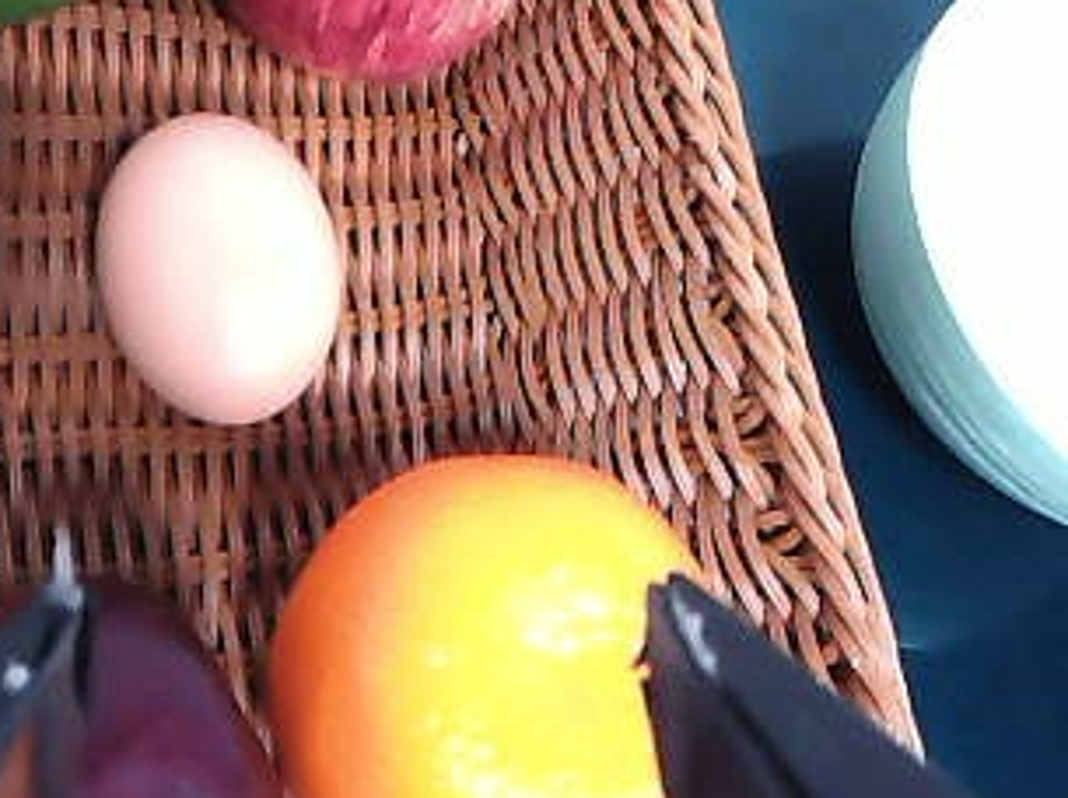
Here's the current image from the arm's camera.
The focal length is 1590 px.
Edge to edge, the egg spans 4.4cm.
